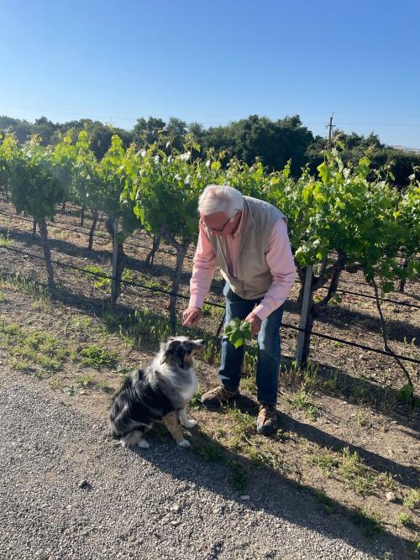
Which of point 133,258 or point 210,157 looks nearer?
point 210,157

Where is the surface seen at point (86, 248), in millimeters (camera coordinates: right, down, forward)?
(-3170, -822, 10930)

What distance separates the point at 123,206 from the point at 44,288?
2201 mm

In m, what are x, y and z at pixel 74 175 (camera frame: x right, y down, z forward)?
(-2.38, -1.84, 7.45)

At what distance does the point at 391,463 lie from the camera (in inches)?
147

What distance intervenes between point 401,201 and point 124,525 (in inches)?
228

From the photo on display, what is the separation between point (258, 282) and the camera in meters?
3.67

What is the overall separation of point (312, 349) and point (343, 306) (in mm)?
2275

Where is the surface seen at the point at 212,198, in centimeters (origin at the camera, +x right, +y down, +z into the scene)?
(2, -59, 307)

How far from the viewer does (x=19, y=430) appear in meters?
3.81

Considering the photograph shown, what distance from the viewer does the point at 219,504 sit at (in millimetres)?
3092

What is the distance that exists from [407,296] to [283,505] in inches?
280

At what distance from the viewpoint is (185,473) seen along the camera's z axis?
133 inches

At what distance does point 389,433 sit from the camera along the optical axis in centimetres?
417

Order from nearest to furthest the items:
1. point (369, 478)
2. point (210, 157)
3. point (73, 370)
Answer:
point (369, 478) → point (73, 370) → point (210, 157)

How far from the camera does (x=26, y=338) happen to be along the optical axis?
17.8 ft

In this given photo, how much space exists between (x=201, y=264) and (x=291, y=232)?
2.19 m

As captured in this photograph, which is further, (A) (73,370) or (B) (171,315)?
(B) (171,315)

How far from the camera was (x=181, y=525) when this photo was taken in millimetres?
2895

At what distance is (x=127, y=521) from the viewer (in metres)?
2.90

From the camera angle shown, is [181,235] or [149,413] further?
[181,235]

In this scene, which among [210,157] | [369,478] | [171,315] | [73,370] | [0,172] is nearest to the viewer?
[369,478]

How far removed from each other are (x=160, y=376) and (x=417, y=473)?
7.71 ft
